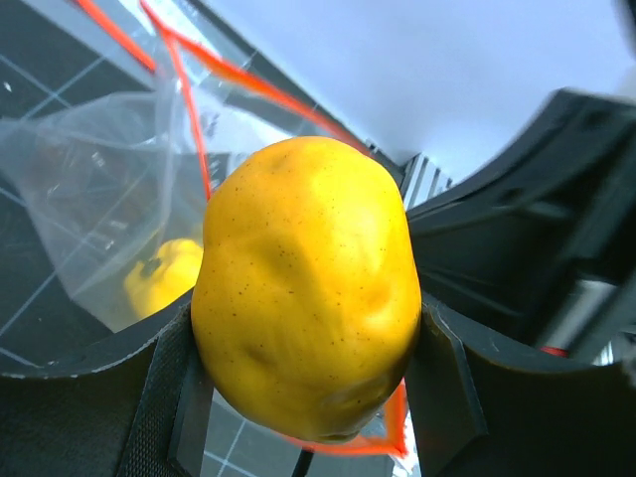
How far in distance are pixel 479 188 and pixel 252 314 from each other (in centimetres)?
9.9

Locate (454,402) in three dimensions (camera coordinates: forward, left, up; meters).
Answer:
(0.085, -0.030, -0.036)

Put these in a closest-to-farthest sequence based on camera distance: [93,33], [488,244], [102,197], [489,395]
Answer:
[489,395] < [488,244] < [102,197] < [93,33]

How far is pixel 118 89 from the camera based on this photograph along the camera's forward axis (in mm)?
404

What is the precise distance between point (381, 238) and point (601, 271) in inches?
3.18

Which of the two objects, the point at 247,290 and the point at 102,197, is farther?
the point at 102,197

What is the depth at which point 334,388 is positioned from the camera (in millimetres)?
91

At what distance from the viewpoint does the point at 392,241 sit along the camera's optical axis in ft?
0.305

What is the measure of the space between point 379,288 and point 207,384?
0.066 m

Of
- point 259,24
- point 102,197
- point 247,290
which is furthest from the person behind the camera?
point 259,24

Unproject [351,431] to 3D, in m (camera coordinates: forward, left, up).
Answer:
(0.103, -0.009, -0.051)

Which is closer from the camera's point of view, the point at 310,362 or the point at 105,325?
the point at 310,362

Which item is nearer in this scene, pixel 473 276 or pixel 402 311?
pixel 402 311

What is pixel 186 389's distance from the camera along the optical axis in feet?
0.333

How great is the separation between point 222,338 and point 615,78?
548mm

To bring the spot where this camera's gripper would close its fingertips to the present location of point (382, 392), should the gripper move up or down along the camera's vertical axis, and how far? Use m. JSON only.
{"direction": "down", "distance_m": 0.020}

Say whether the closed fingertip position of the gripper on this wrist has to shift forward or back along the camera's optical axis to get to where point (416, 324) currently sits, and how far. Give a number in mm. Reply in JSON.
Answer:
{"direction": "back", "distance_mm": 44}

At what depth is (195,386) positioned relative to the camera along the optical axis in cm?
10.8

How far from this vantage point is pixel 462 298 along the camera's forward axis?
146 millimetres

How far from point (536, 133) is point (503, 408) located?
0.379 ft

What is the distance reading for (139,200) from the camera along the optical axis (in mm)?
366

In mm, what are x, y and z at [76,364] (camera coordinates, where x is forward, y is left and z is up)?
(71, 44, -23)

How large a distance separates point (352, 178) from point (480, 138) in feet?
1.833

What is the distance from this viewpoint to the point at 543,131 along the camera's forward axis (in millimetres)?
141

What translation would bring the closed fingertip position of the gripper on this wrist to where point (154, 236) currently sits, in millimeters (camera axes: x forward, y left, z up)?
(211, 149, 23)

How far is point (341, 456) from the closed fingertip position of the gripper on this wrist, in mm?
334

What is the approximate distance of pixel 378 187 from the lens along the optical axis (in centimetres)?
9.5
